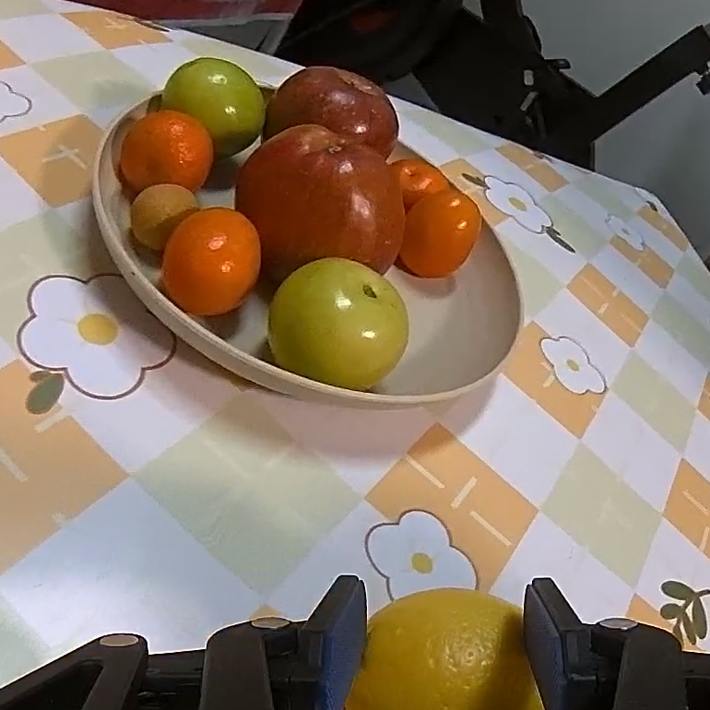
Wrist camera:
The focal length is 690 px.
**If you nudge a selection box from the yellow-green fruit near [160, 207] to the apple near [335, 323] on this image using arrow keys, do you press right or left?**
right

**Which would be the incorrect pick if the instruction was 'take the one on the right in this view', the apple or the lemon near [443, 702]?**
the apple

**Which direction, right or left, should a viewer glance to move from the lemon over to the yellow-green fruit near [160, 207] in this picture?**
left

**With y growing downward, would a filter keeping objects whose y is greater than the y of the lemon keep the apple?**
no

